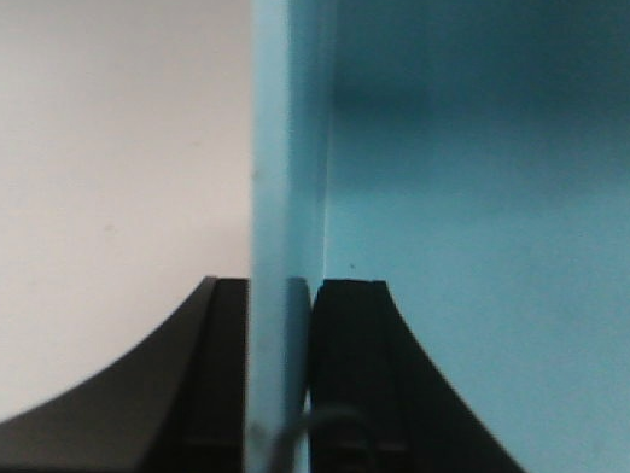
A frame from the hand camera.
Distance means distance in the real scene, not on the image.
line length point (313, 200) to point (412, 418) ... 9.2 cm.
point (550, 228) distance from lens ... 18.5 cm.
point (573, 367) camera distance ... 19.2 cm.
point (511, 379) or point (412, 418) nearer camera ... Point (412, 418).
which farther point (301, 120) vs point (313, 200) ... Point (313, 200).
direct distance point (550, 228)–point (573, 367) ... 4.3 cm.
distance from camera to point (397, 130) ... 18.8 cm.
